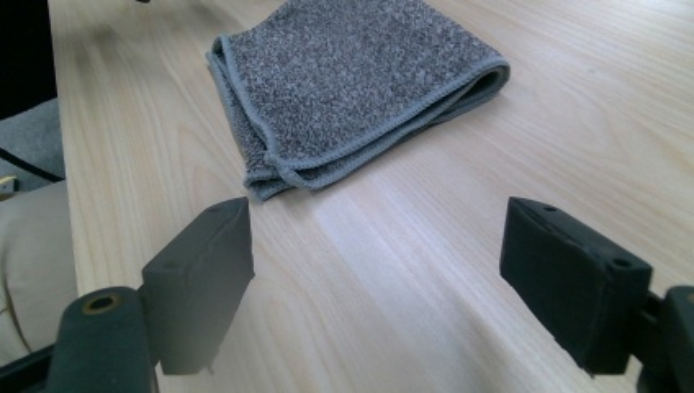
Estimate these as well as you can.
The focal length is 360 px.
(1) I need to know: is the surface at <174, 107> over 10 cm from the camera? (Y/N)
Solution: Y
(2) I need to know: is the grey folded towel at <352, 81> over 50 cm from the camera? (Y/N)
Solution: N
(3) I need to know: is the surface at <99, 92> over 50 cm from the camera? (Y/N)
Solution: N
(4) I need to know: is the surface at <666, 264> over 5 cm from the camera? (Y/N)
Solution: Y
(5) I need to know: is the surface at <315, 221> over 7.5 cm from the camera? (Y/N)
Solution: Y
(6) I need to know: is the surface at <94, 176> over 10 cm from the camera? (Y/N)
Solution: Y
